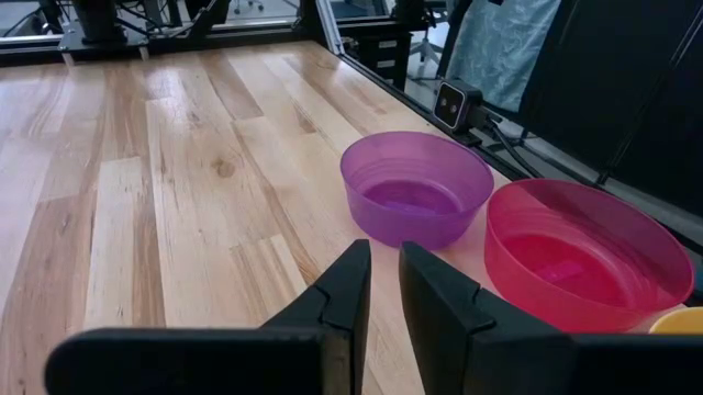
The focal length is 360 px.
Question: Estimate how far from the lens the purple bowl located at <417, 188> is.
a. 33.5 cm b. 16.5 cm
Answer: a.

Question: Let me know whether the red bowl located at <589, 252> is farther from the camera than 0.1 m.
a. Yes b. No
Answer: a.

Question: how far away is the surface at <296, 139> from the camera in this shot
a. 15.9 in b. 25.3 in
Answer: a.

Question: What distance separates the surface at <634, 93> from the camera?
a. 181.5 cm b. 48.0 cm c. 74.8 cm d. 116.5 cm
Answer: a.

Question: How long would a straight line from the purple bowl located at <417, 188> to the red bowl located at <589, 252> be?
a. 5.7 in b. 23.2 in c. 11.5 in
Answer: a.

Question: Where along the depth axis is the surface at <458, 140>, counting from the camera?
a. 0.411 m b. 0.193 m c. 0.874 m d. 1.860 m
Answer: a.

